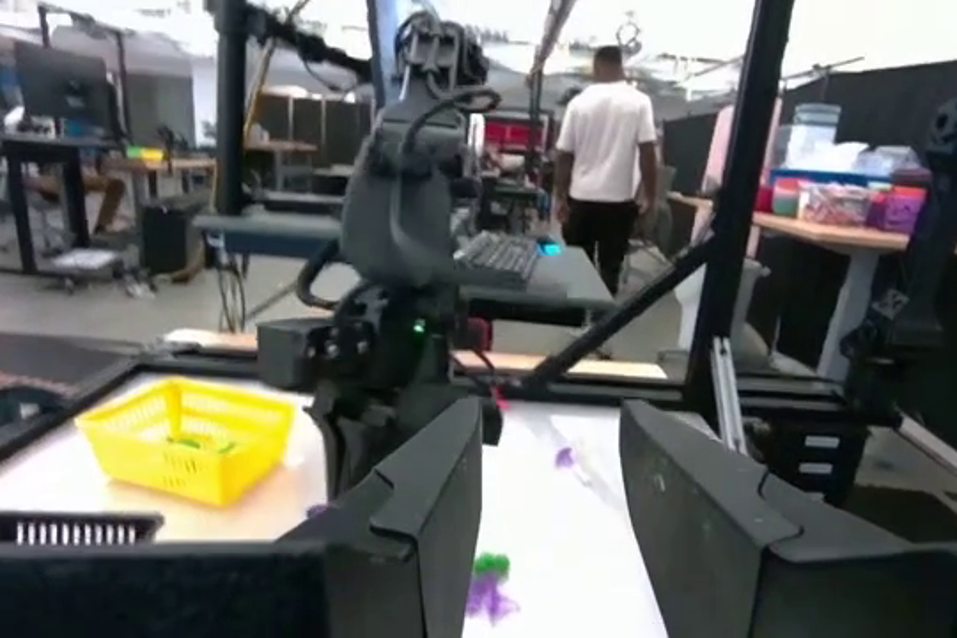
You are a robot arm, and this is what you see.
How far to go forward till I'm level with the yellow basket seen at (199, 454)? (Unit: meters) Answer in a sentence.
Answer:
The yellow basket seen at (199, 454) lies ahead of the gripper tips, along the gripper axis, by 0.299 meters.
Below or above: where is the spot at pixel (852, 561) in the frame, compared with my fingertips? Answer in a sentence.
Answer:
In the frame, the spot at pixel (852, 561) is below the fingertips.
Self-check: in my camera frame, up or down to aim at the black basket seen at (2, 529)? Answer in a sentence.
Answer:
To be aimed dead at the black basket seen at (2, 529), I should move in my camera view down.
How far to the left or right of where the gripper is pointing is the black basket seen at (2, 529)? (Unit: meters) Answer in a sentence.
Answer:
Laterally, the black basket seen at (2, 529) lies away from the gripper tips by 0.332 meters to the left.
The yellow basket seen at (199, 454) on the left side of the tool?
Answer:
yes
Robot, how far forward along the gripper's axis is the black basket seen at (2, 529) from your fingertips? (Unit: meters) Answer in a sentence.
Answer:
The black basket seen at (2, 529) lies ahead of the gripper tips, along the gripper axis, by 0.201 meters.
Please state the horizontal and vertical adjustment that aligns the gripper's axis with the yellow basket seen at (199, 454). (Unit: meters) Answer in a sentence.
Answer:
The gripper should go 0.255 meters to the left and 0.200 meters down.
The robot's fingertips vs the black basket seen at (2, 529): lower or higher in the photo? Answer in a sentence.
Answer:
In the photo, the robot's fingertips appear higher than the black basket seen at (2, 529).
